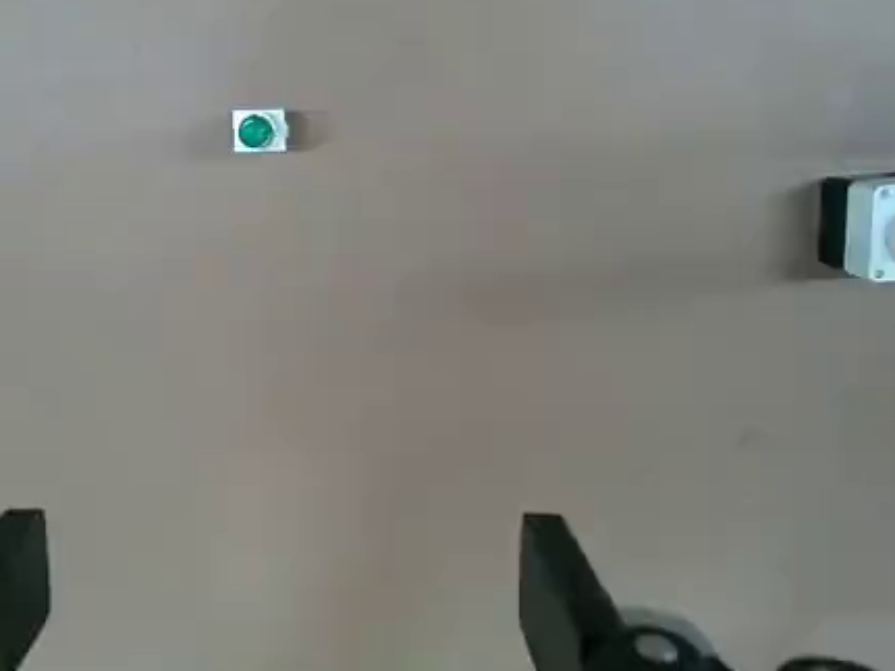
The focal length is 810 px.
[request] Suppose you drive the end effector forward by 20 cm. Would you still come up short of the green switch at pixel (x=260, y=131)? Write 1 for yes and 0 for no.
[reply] 1
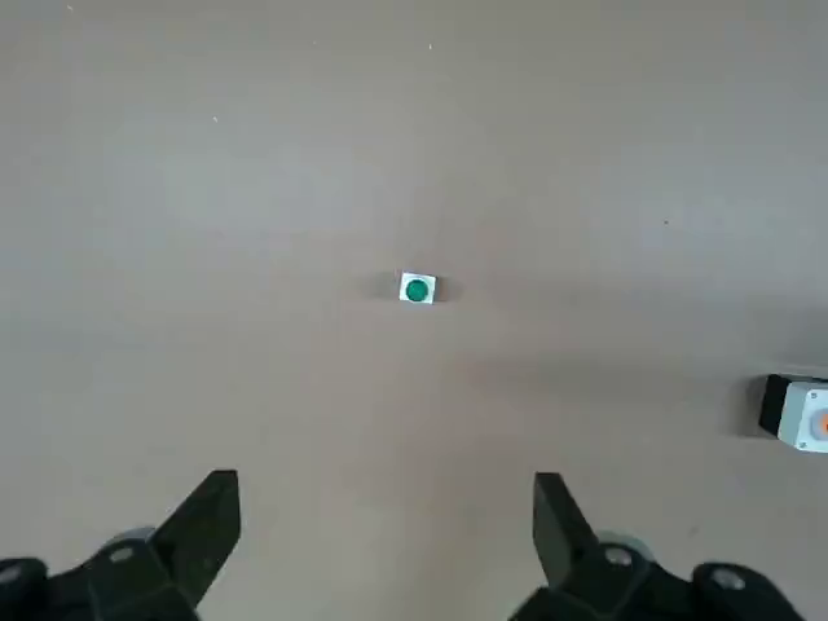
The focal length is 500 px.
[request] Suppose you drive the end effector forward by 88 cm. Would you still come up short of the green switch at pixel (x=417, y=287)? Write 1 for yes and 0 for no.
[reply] 0
